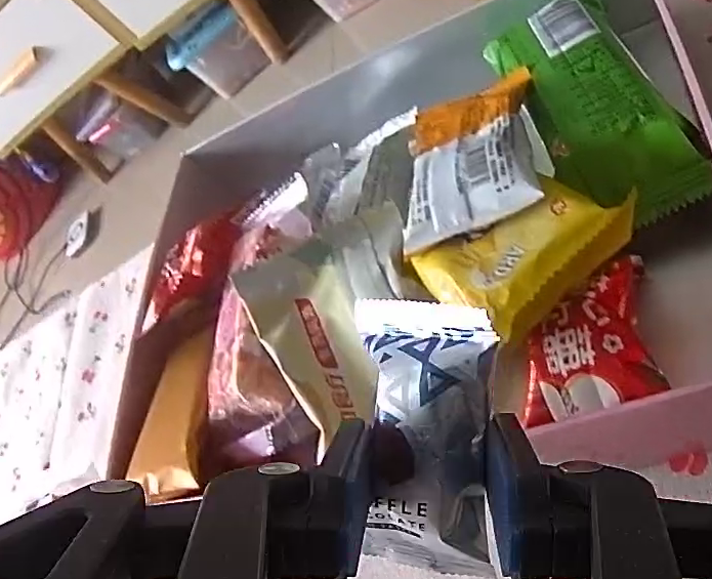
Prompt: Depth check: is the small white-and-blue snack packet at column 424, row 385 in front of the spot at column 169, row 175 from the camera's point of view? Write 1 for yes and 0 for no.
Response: 1

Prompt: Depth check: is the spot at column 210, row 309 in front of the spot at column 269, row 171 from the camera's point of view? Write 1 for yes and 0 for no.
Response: 1

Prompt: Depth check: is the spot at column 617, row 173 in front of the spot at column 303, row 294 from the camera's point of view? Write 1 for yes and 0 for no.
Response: 1

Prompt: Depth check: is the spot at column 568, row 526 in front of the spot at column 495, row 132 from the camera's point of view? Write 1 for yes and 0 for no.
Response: 1

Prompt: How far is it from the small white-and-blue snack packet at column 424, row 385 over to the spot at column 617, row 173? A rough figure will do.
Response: 0.13 m

